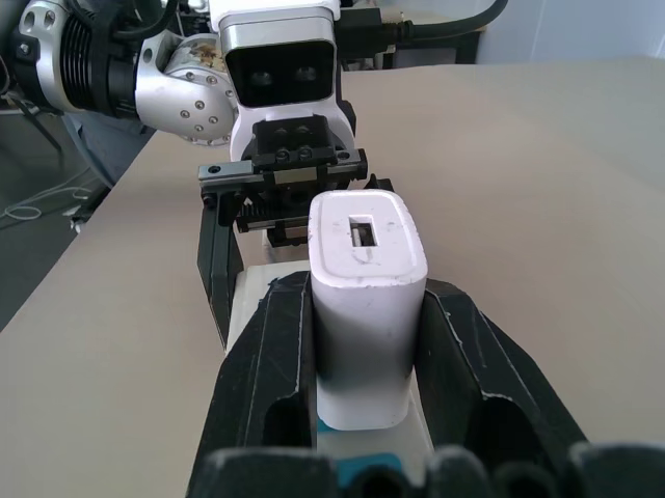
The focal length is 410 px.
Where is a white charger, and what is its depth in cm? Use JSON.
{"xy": [364, 301], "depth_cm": 7.7}
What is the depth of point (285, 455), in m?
0.049
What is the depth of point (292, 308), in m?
0.076
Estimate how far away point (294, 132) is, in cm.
18.4
